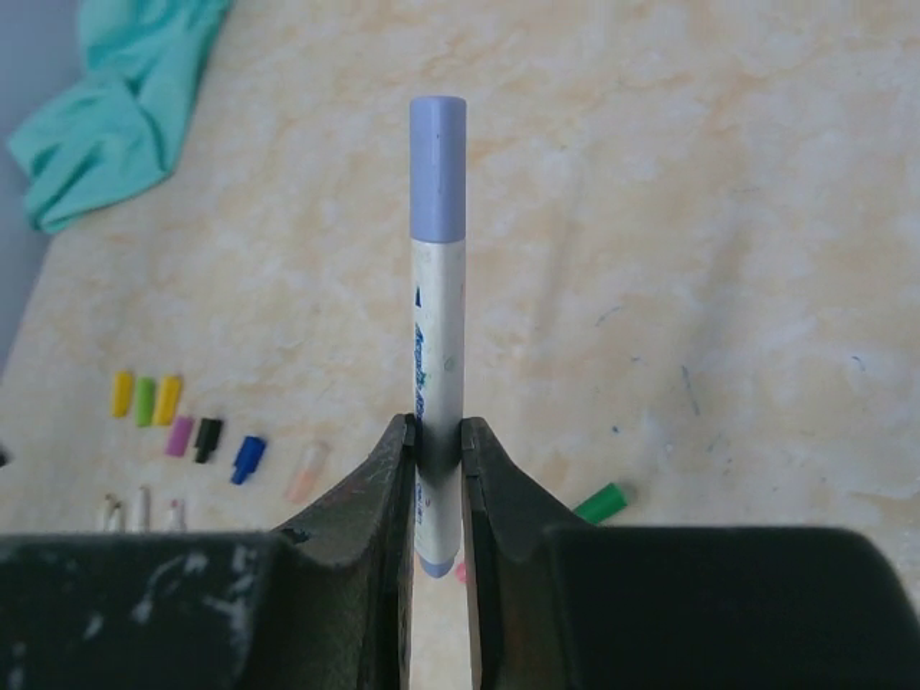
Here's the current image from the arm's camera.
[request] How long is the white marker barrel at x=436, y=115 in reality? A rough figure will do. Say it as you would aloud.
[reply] twelve centimetres
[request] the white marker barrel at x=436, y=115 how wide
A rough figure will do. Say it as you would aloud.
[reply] one centimetre
